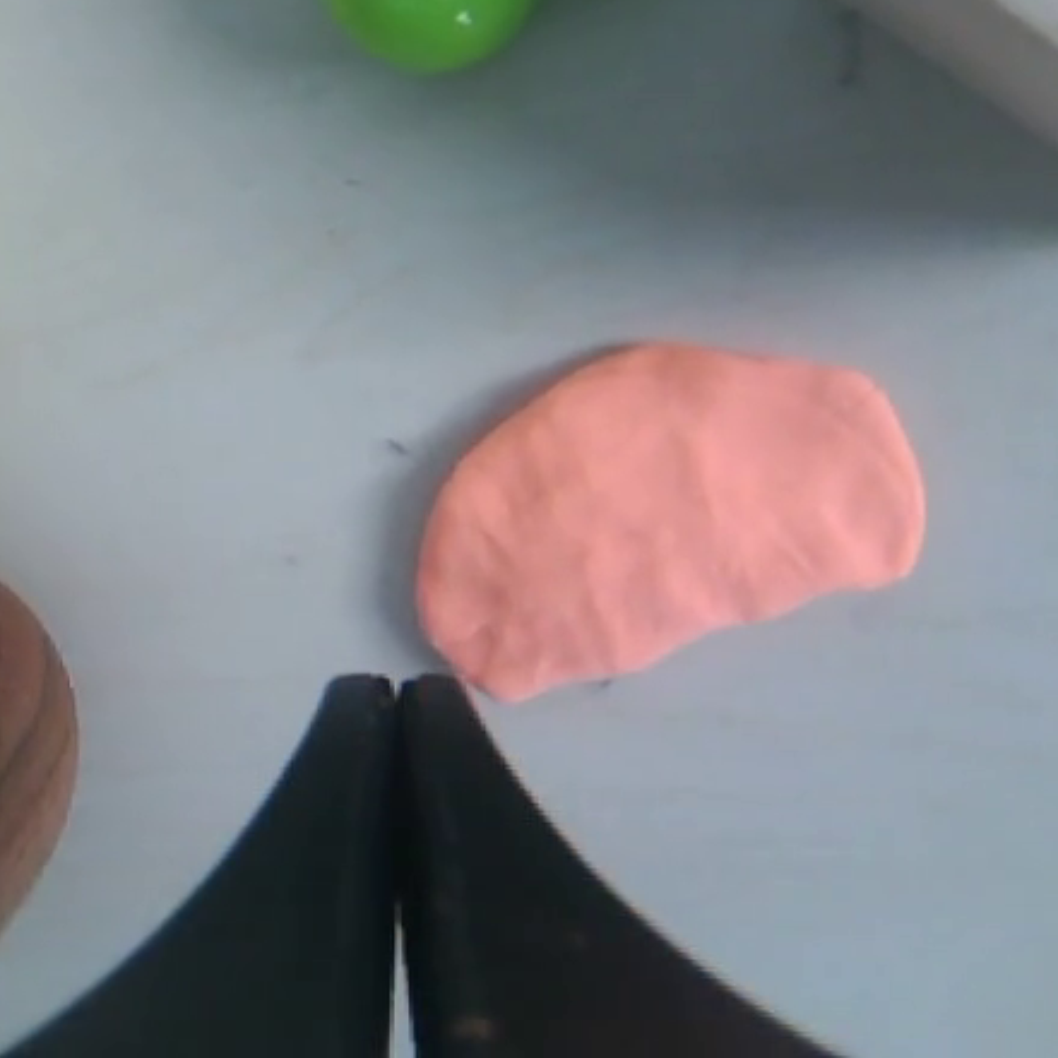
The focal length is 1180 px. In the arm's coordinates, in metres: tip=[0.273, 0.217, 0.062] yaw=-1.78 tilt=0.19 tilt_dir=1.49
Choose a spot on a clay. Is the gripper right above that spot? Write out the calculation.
Clay: pixel (686, 491)
Spot straight below the gripper: (474, 492)
Offset right in the image ≈ 0.032 m
Offset up in the image ≈ 0.005 m
Image right, in the arm's axes = (cos(yaw), sin(yaw)) = (cos(-1.78), sin(-1.78)) = (-0.208, -0.978)
Image up, in the arm's axes = (-sin(yaw), cos(yaw)) = (0.978, -0.208)
Move = offset right × image right + offset up × image up = 0.032 × (-0.208, -0.978) + 0.005 × (0.978, -0.208) = (-0.002, -0.032) m
Target = tip + move = (0.273, 0.217) + (-0.002, -0.032) = (0.271, 0.185) m
Length of the move = √((-0.002)² + (-0.032)²) = 0.032 m
Lined up (within 0.02 m)? 0.032 ≥ 0.02, so no
